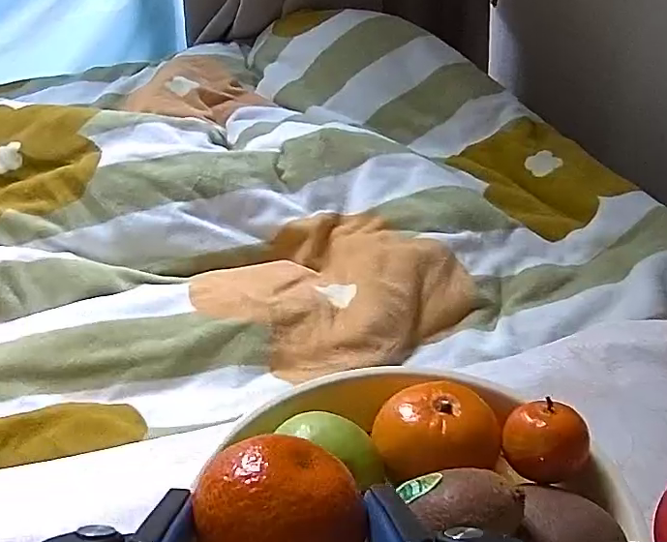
**Question:** what is distance of the spot at (x=351, y=491) to the camera
I need it in inches.
**Answer:** 5.4 inches

**Question:** How far does the spot at (x=13, y=457) lie from the point of view of this shot (inches)?
**Answer:** 21.4 inches

**Question:** What is the Euclidean distance between the spot at (x=602, y=24) and the spot at (x=616, y=379) (inches)?
**Answer:** 36.6 inches

**Question:** Range to the spot at (x=318, y=123) (inches)?
**Answer:** 38.1 inches

